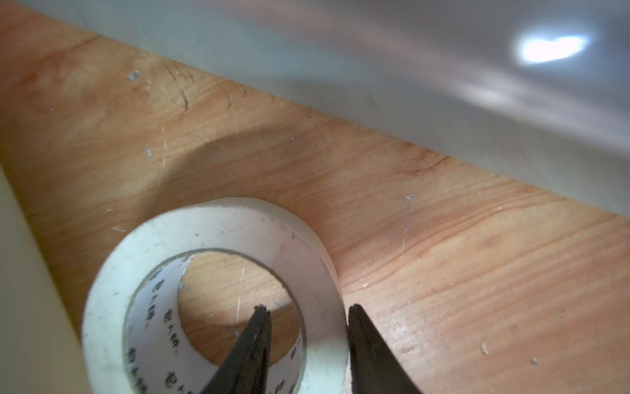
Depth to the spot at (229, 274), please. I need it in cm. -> 13.2
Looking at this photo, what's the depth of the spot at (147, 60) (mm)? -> 131
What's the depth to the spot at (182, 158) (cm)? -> 13.2
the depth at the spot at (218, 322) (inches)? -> 5.2
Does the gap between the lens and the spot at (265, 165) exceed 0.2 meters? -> no
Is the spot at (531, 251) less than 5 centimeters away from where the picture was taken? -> no
